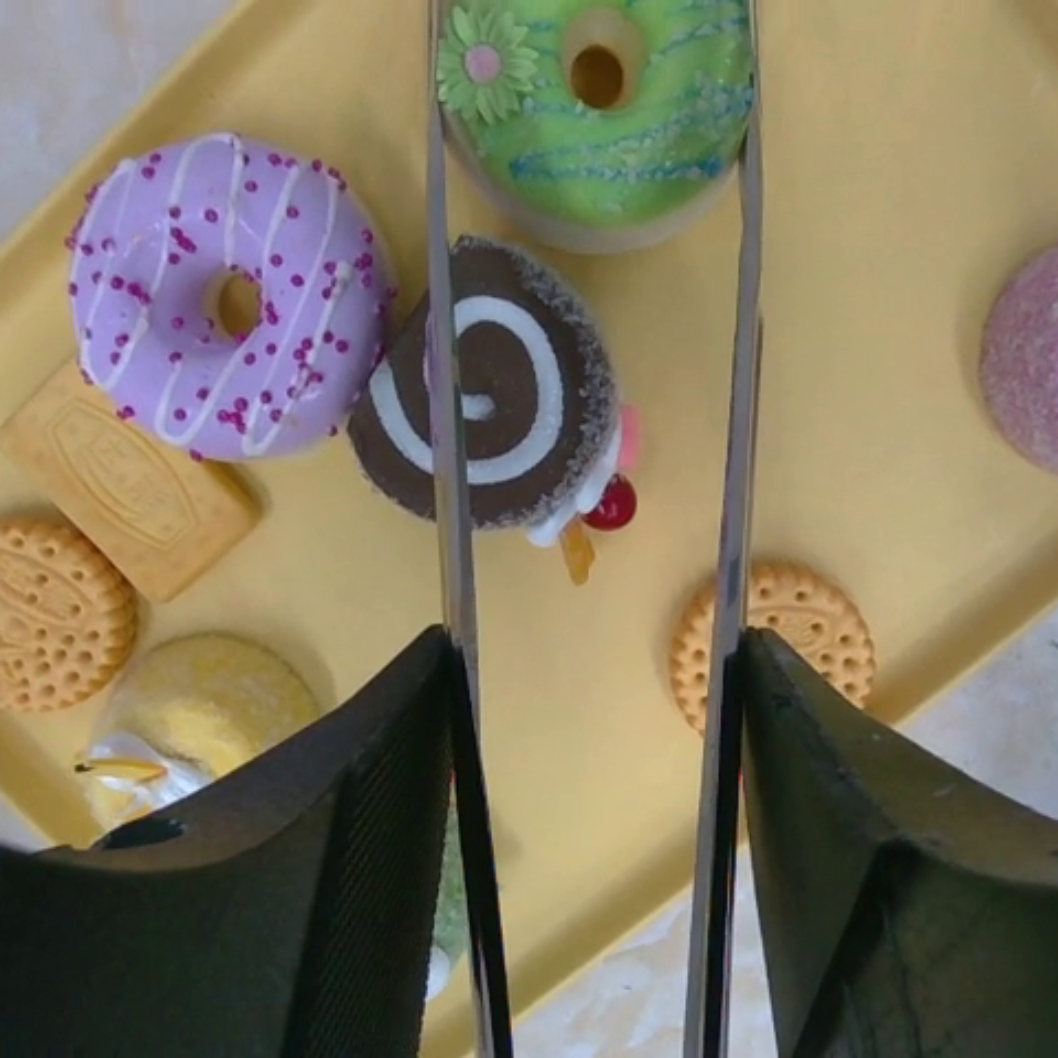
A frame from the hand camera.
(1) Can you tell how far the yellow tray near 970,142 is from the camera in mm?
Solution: 214 millimeters
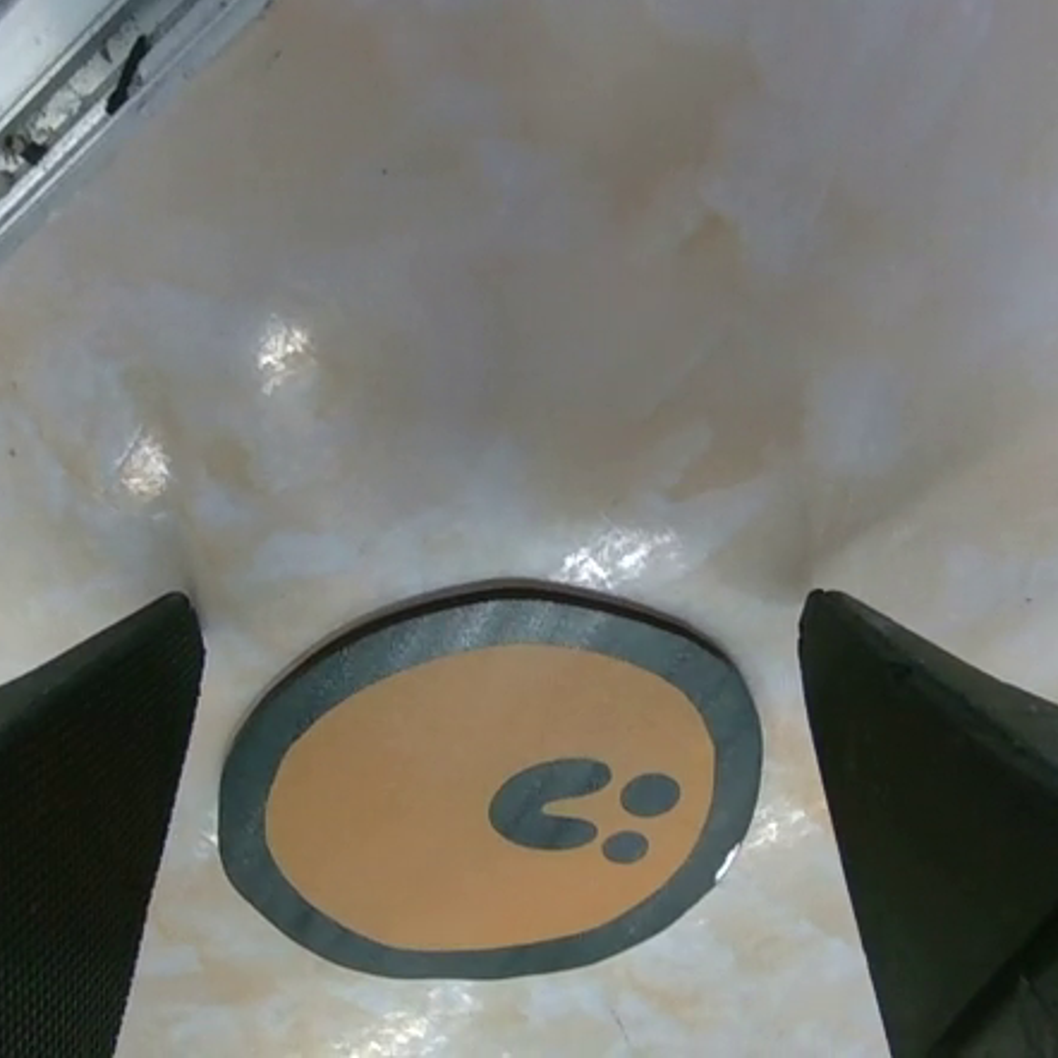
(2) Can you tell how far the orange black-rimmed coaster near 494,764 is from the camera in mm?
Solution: 167 millimeters
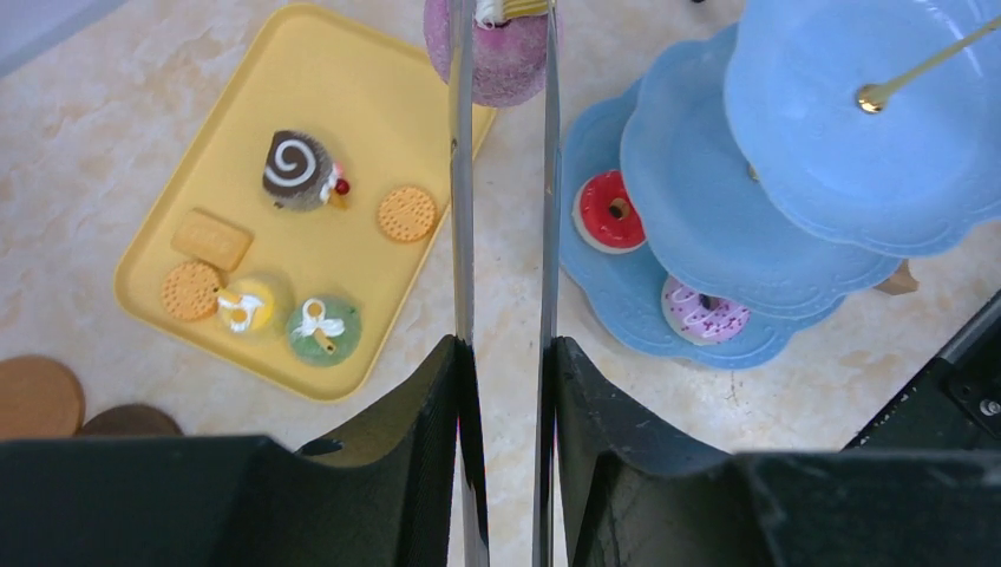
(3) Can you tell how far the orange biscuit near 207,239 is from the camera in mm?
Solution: 413 millimeters
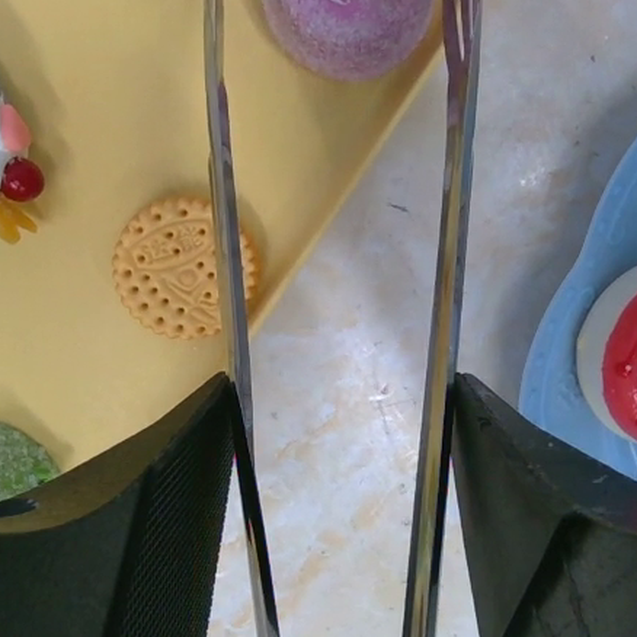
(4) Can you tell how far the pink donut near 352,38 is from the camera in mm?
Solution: 181 millimeters
